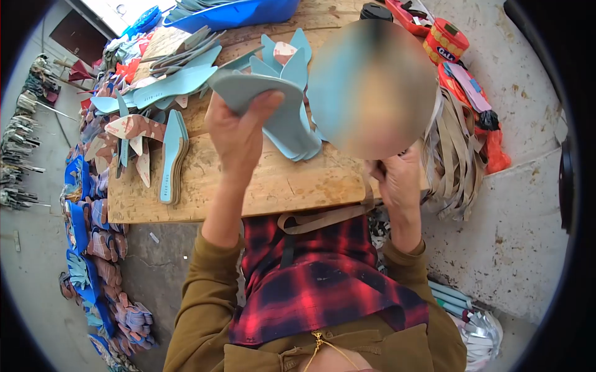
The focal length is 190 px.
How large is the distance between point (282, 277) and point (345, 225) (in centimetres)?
28.0

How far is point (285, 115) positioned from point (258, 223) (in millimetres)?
331

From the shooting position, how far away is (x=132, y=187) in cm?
51.0

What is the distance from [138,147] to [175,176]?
151mm

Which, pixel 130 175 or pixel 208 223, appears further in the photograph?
pixel 130 175

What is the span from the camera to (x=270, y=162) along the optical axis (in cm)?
44.6

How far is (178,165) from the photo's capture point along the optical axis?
0.47 meters

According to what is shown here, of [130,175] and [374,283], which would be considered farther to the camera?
[130,175]

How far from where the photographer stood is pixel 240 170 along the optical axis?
0.21m

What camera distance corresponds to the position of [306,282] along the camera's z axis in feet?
0.74

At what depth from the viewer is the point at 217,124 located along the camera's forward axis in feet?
0.58

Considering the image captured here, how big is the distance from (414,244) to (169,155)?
23.27 inches

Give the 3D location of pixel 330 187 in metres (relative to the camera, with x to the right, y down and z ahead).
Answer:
(0.108, 0.005, 0.423)

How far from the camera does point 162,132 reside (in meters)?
0.46

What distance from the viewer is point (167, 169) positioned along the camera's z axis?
457mm

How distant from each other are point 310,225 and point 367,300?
0.34 m

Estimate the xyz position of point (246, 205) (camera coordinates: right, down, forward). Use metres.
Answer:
(-0.084, 0.046, 0.441)

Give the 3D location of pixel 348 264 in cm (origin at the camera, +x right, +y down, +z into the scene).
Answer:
(10.3, 12.5, 26.9)

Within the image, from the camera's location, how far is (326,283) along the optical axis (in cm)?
21.5

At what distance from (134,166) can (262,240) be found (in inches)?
20.60
